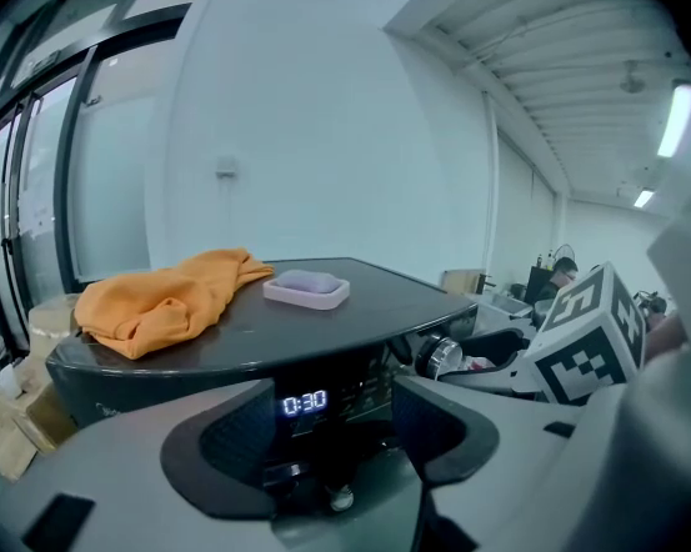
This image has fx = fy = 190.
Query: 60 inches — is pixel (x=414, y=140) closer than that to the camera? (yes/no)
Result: Yes
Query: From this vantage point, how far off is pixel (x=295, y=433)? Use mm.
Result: 150 millimeters
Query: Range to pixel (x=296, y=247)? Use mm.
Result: 884 millimeters
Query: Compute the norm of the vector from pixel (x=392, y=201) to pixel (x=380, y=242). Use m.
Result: 0.247 meters
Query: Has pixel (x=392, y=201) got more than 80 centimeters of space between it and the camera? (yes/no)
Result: Yes
